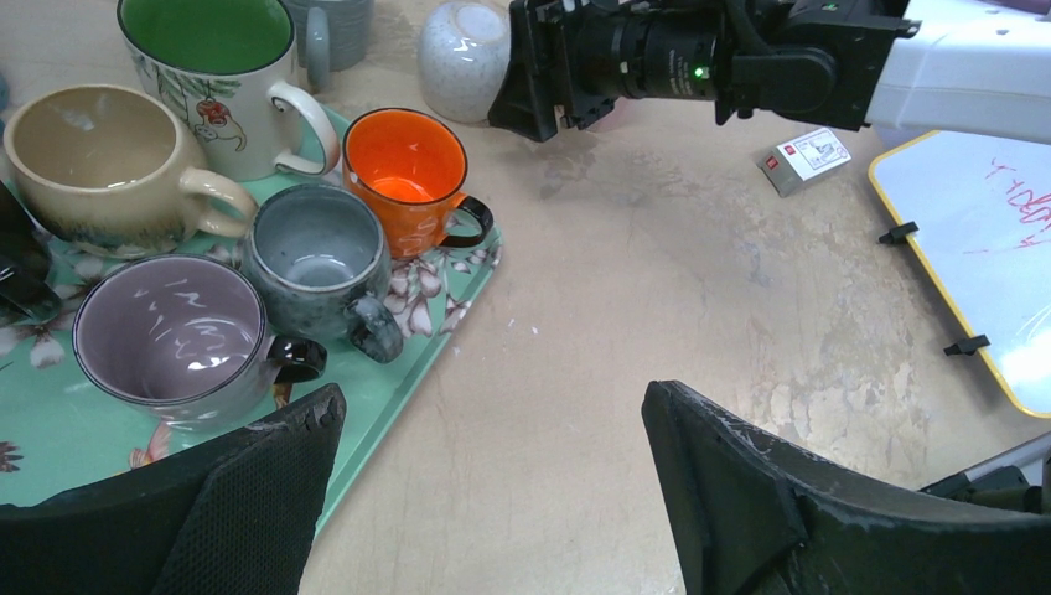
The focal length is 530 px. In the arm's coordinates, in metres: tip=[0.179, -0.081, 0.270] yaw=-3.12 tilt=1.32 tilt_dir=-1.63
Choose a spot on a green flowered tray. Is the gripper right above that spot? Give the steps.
Green flowered tray: pixel (78, 436)
Going straight down, the gripper lands at: (406, 503)
Error right in the picture ≈ -0.201 m
Error up in the picture ≈ 0.029 m
Picture right, in the arm's axes = (cos(yaw), sin(yaw)) = (cos(-3.12), sin(-3.12)) = (-1.000, -0.022)
Picture up, in the arm's axes = (-sin(yaw), cos(yaw)) = (0.022, -1.000)
Move = error right · picture right + error up · picture up = -0.201 · (-1.000, -0.022) + 0.029 · (0.022, -1.000) = (0.202, -0.025) m
New position = tip + move = (0.179, -0.081) + (0.202, -0.025) = (0.381, -0.106) m
Length of the move = √(0.202² + (-0.025)²) = 0.204 m
Lined up (within 0.02 m)? 0.204 ≥ 0.02, so no
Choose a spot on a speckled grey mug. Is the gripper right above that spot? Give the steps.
Speckled grey mug: pixel (315, 263)
Going straight down, the gripper lands at: (406, 503)
Error right in the picture ≈ -0.088 m
Error up in the picture ≈ 0.167 m
Picture right, in the arm's axes = (cos(yaw), sin(yaw)) = (cos(-3.12), sin(-3.12)) = (-1.000, -0.022)
Picture up, in the arm's axes = (-sin(yaw), cos(yaw)) = (0.022, -1.000)
Move = error right · picture right + error up · picture up = -0.088 · (-1.000, -0.022) + 0.167 · (0.022, -1.000) = (0.092, -0.165) m
New position = tip + move = (0.179, -0.081) + (0.092, -0.165) = (0.271, -0.246) m
Length of the move = √(0.092² + (-0.165)²) = 0.189 m
Lined up (within 0.02 m)? 0.189 ≥ 0.02, so no
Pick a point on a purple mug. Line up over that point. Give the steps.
Purple mug: pixel (176, 346)
Going straight down, the gripper lands at: (406, 503)
Error right in the picture ≈ -0.159 m
Error up in the picture ≈ 0.086 m
Picture right, in the arm's axes = (cos(yaw), sin(yaw)) = (cos(-3.12), sin(-3.12)) = (-1.000, -0.022)
Picture up, in the arm's axes = (-sin(yaw), cos(yaw)) = (0.022, -1.000)
Move = error right · picture right + error up · picture up = -0.159 · (-1.000, -0.022) + 0.086 · (0.022, -1.000) = (0.161, -0.083) m
New position = tip + move = (0.179, -0.081) + (0.161, -0.083) = (0.340, -0.164) m
Length of the move = √(0.161² + (-0.083)²) = 0.181 m
Lined up before the move (within 0.02 m)? 0.181 ≥ 0.02, so no
